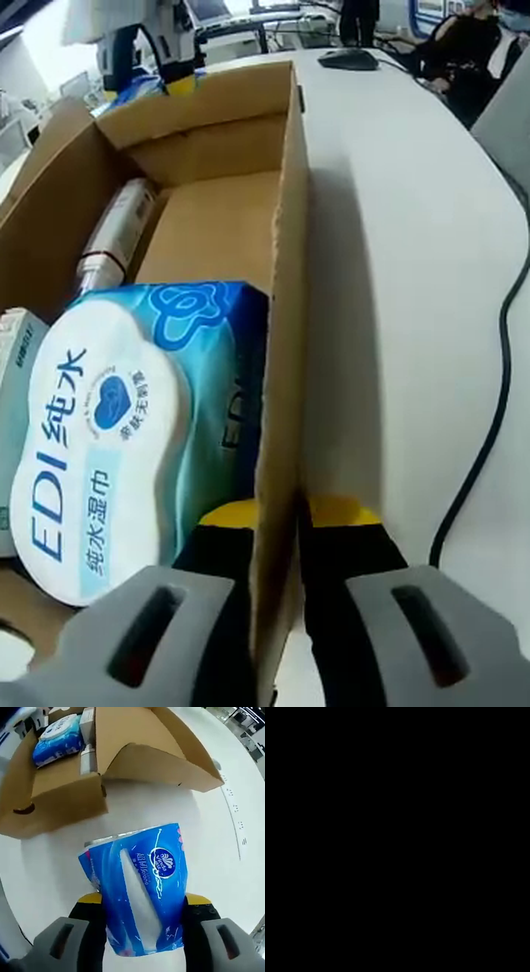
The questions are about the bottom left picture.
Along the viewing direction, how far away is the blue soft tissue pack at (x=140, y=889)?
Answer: Roughly 7.4 cm.
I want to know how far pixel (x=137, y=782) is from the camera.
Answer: Roughly 16.7 cm.
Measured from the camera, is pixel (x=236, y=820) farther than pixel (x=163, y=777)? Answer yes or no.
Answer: Yes.
